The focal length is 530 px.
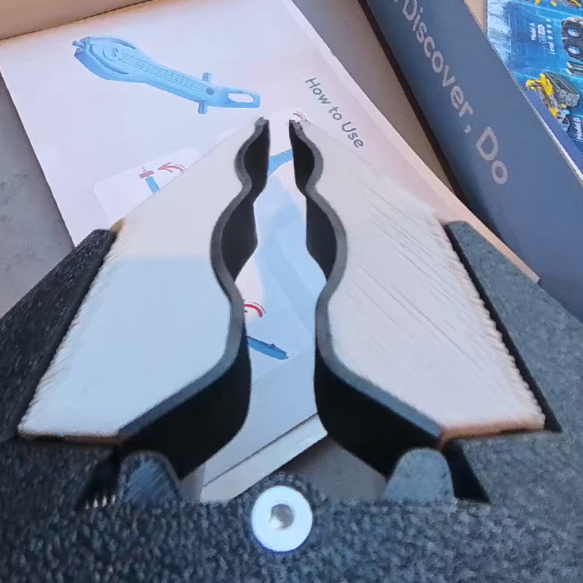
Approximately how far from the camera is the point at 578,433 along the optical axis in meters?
0.069

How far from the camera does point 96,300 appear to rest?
0.083 m

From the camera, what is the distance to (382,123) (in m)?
0.216

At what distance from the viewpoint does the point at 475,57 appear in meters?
0.173

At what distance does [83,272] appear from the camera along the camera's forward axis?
8.7 centimetres

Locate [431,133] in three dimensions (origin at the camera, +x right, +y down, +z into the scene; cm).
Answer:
(6.1, -7.1, 22.1)

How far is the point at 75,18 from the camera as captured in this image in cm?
21.2

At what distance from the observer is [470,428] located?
6.9 cm

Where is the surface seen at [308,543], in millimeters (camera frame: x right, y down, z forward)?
(2, 23, 57)

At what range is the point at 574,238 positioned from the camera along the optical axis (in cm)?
15.8

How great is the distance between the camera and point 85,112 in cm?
19.9
